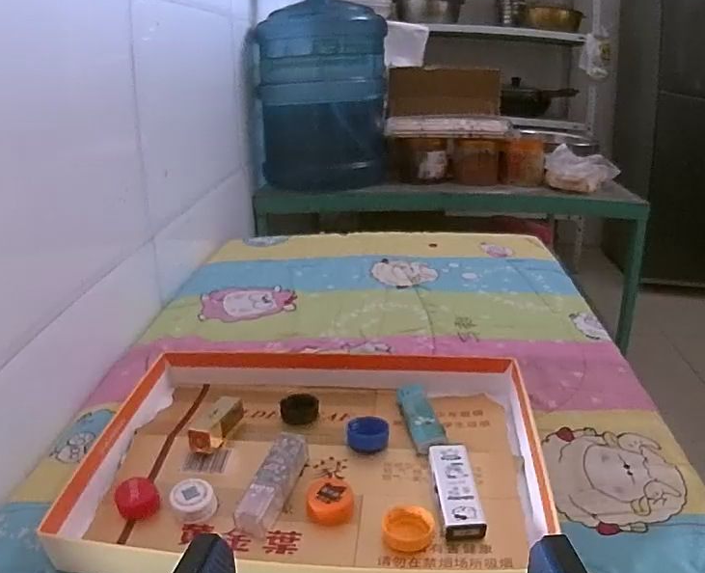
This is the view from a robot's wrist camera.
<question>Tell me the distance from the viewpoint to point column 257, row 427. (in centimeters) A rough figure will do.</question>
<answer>44 centimeters</answer>
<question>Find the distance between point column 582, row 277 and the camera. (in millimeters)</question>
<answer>2165 millimeters</answer>
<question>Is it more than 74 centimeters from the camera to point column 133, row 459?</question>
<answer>no</answer>
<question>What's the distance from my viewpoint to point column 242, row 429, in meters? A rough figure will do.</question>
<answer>0.43 meters</answer>
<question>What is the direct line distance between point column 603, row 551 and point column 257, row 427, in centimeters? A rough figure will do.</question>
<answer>26 centimeters</answer>
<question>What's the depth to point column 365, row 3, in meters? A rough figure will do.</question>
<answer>2.10 meters</answer>
